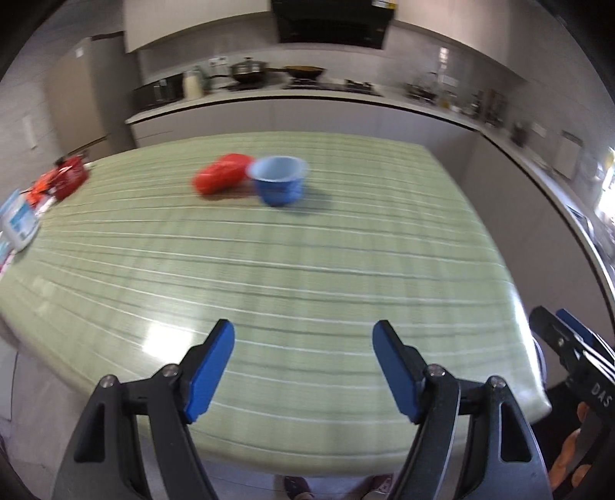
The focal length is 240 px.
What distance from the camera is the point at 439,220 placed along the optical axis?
346 mm

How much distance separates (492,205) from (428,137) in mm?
719

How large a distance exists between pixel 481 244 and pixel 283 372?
14.41 inches

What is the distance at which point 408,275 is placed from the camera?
0.274 metres

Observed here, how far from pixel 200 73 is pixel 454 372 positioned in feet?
7.143

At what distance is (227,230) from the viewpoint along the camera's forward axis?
32.4 centimetres

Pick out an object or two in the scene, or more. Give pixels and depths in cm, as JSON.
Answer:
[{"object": "table", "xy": [307, 269], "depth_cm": 28.1}, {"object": "cup", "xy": [280, 184], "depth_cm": 32.2}]

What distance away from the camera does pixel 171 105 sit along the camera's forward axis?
55.00 inches

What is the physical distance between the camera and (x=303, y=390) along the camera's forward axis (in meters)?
0.192

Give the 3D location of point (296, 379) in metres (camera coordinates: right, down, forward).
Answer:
(-0.003, 0.109, 0.199)

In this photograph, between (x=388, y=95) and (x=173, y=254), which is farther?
(x=388, y=95)

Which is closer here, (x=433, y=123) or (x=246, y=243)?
(x=246, y=243)

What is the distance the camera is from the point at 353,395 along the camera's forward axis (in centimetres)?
18.7

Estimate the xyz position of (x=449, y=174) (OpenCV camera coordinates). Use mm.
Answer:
(1304, -765, 1643)

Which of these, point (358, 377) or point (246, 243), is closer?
point (358, 377)

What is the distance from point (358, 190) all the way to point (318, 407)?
344 millimetres

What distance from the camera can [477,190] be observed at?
1.433 meters

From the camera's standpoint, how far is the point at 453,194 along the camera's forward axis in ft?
1.325
